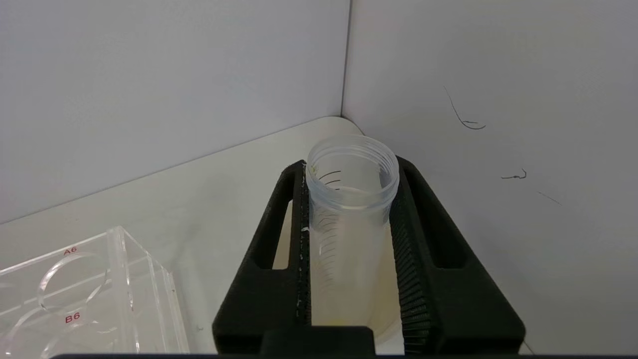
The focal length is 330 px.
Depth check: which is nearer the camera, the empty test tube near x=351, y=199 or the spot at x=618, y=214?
The empty test tube near x=351, y=199.
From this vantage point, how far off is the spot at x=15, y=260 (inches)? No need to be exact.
Approximately 9 inches.
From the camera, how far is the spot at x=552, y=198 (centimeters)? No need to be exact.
Approximately 16 centimeters.
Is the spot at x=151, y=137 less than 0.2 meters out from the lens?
No.
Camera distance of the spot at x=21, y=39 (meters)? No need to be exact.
Approximately 0.18 meters.
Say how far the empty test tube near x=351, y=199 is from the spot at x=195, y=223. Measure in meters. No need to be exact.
Approximately 0.19 meters.
